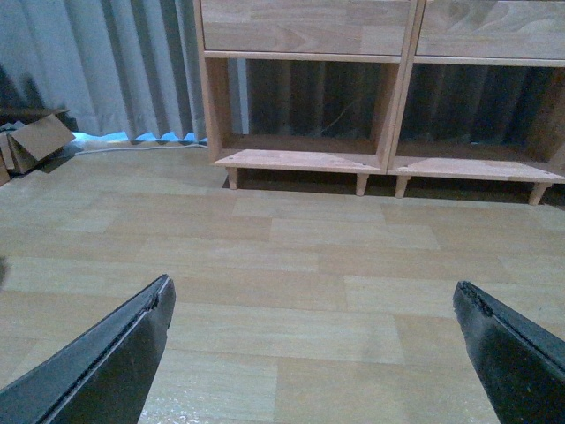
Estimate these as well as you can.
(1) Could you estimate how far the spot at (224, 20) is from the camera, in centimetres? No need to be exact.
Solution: 97 cm
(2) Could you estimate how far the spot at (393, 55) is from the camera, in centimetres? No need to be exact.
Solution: 100 cm
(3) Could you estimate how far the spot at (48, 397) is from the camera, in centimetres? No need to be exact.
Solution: 6 cm
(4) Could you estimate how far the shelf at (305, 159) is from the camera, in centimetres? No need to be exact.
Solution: 128 cm
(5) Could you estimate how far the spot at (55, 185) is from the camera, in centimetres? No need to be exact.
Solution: 128 cm
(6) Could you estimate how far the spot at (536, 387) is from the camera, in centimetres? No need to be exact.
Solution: 7 cm
